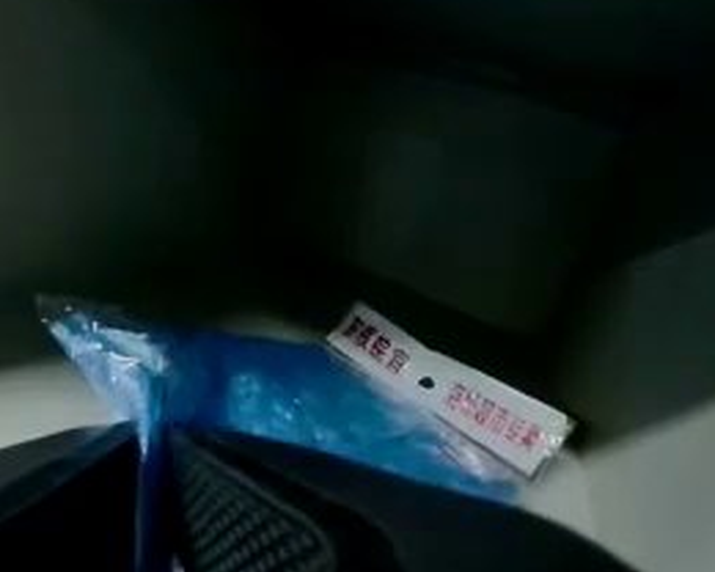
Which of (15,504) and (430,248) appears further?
(430,248)

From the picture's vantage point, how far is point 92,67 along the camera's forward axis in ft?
0.485

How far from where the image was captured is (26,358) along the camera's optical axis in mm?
131

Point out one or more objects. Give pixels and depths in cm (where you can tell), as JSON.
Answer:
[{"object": "white printed label", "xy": [449, 389], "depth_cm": 21.2}, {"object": "blue plastic bag", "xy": [328, 397]}]

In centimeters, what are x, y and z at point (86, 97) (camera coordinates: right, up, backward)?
(-12.0, 8.9, -15.2)

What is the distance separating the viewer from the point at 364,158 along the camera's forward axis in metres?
0.402

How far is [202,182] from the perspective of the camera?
0.919ft

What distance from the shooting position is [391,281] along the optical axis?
422 mm

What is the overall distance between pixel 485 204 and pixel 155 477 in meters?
0.355

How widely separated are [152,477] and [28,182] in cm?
13.9

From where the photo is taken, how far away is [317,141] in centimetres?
40.4

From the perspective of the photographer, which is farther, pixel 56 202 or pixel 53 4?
pixel 56 202

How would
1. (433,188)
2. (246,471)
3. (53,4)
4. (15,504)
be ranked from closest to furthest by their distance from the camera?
(15,504) < (246,471) < (53,4) < (433,188)

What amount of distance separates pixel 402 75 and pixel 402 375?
281 mm

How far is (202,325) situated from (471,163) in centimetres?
27.8

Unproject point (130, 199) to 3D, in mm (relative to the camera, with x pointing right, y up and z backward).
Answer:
(-127, 49, -212)

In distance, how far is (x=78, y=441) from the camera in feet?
0.266

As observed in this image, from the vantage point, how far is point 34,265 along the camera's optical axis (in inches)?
6.29
